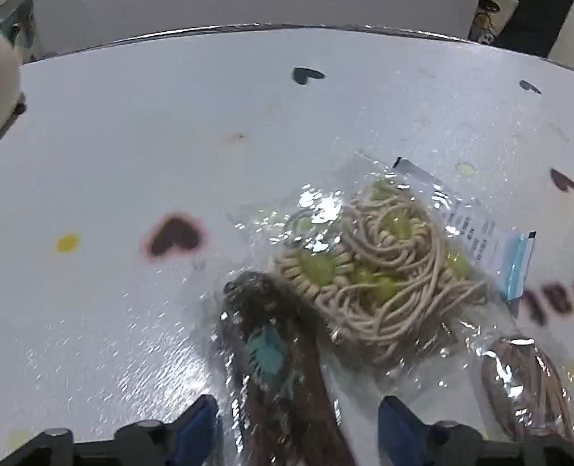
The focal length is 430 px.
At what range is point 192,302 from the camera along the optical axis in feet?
0.63

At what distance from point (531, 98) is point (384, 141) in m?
0.22

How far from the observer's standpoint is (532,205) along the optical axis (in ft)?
0.85

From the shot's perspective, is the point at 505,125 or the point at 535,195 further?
the point at 505,125

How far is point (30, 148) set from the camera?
0.27 meters

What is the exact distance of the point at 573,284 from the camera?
0.22 m

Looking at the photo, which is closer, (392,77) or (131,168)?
(131,168)

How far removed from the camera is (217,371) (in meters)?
0.17

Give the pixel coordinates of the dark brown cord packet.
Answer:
(288, 403)

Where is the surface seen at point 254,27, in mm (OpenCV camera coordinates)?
(-34, -215, 403)

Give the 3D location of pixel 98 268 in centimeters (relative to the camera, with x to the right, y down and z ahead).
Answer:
(-9.6, 1.5, 20.0)

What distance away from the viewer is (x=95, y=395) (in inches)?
6.18

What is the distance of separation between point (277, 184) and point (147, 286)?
9.7cm

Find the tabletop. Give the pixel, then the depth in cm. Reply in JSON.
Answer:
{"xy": [72, 147], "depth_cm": 26.5}

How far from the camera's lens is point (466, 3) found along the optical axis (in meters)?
0.99

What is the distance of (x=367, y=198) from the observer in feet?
0.67

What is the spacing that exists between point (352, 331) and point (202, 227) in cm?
10.2

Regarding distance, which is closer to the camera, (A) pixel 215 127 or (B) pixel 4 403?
(B) pixel 4 403

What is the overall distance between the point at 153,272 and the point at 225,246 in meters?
0.04
